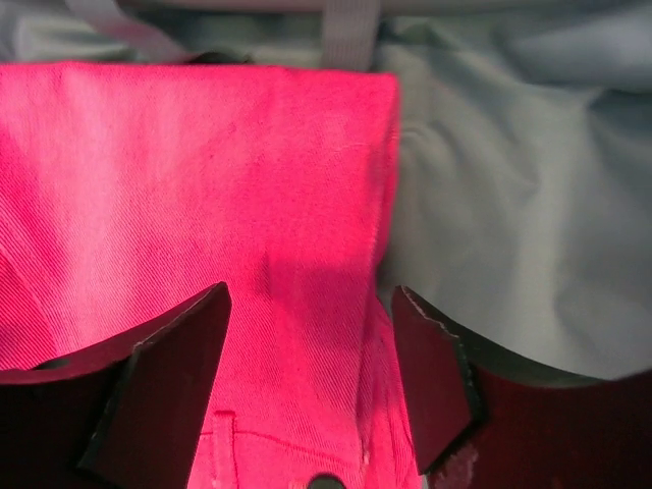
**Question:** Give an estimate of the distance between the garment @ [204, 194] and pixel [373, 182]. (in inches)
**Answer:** ~3.3 inches

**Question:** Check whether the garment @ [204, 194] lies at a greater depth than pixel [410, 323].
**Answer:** Yes

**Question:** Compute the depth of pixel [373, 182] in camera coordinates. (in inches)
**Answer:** ~7.3 inches

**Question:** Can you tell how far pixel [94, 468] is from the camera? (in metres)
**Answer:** ~0.070 metres

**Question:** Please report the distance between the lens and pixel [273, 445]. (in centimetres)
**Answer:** ~21.4 centimetres

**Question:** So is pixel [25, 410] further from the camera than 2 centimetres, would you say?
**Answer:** Yes

